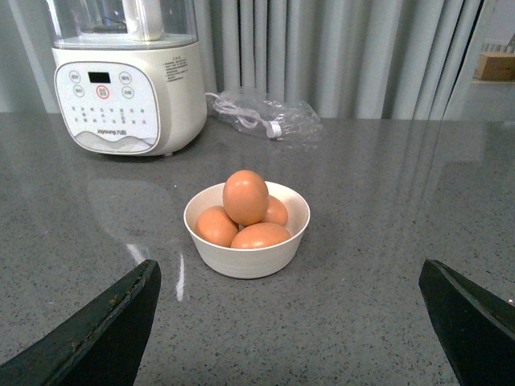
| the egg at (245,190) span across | 4.1 centimetres. |
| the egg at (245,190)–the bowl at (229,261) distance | 6.2 centimetres. |
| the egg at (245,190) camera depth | 28.1 centimetres. |
